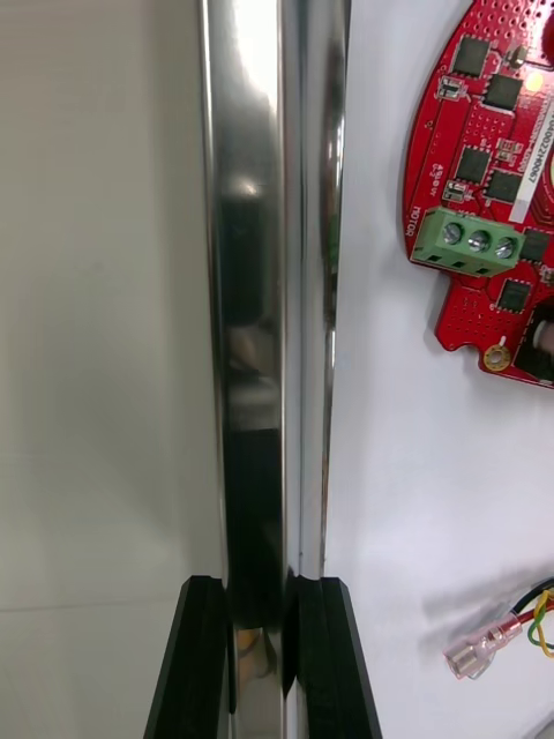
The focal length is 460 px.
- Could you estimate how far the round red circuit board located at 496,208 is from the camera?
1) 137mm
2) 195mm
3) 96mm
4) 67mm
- 3) 96mm
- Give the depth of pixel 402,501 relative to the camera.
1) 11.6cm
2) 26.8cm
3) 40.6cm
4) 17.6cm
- 1) 11.6cm
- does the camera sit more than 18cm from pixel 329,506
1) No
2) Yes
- 1) No
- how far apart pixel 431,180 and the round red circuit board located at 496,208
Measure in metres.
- 0.015m
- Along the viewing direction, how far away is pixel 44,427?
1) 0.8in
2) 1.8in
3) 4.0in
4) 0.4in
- 3) 4.0in
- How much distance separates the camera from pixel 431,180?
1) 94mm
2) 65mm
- 1) 94mm
